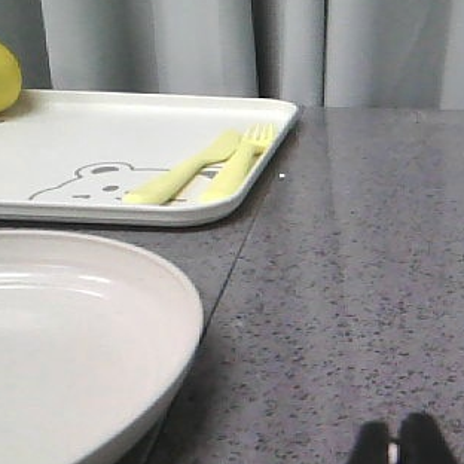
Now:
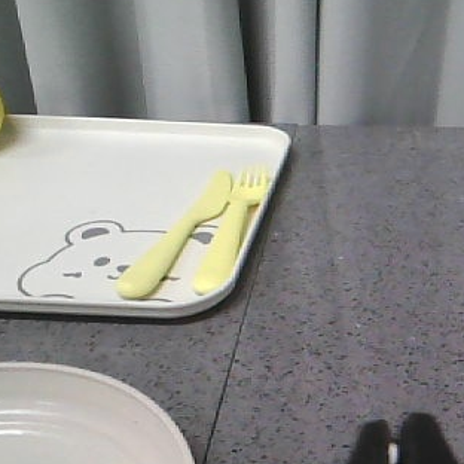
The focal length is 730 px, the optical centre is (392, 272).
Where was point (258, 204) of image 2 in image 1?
[264, 150]
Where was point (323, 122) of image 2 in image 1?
[329, 104]
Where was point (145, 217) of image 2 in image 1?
[154, 161]
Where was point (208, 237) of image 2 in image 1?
[215, 173]
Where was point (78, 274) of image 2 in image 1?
[87, 196]
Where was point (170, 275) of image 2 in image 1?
[176, 198]
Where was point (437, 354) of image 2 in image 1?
[442, 254]
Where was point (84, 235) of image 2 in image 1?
[94, 171]
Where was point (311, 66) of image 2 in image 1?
[319, 49]
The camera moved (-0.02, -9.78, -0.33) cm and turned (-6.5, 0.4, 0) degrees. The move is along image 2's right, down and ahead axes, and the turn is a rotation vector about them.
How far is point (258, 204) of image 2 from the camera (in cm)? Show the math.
In image 1: (264, 150)
Lens distortion: small
With the camera's turn undone = (264, 150) rotated by (6.5, -0.4, 0) degrees = (255, 63)
Shift in y = 63 - 204 = -141 px
Pixels from centre = 63 - 272 = -209 px
Depth = (focal length · move down - pixels from centre · move ahead) / shift = (730 · (-9.78) - (-209) · (-0.33)) / (-141) = (-7139.4 - 68.97) / (-141) = -7208.37 / (-141) = 51.1 cm
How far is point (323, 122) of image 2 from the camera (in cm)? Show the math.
In image 1: (329, 104)
Lens distortion: small
With the camera's turn undone = (329, 104) rotated by (6.5, -0.4, 0) degrees = (322, 14)
Shift in y = 14 - 122 = -108 px
Pixels from centre = 14 - 272 = -258 px
Depth = (focal length · move down - pixels from centre · move ahead) / shift = (730 · (-9.78) - (-258) · (-0.33)) / (-108) = (-7139.4 - 85.14) / (-108) = -7224.54 / (-108) = 66.9 cm
